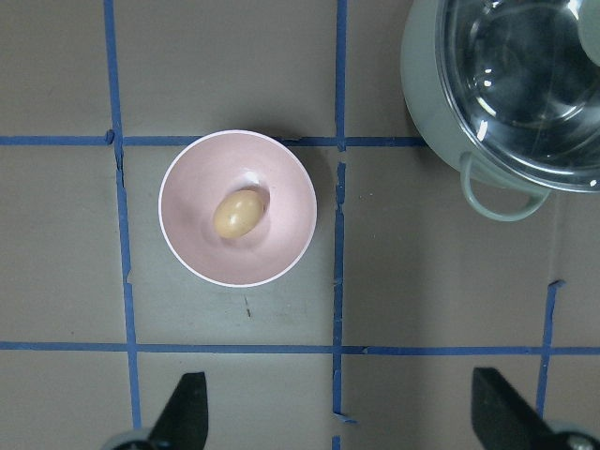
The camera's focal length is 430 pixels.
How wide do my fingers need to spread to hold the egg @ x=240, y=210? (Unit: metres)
Approximately 0.055 metres.
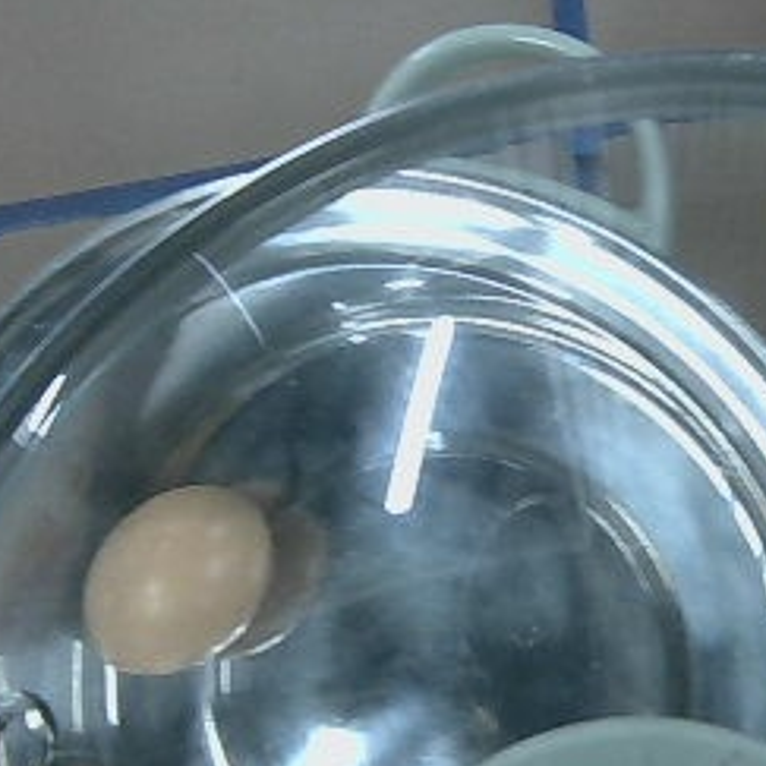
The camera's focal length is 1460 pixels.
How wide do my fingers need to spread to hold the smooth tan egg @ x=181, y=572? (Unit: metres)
Approximately 0.034 metres.
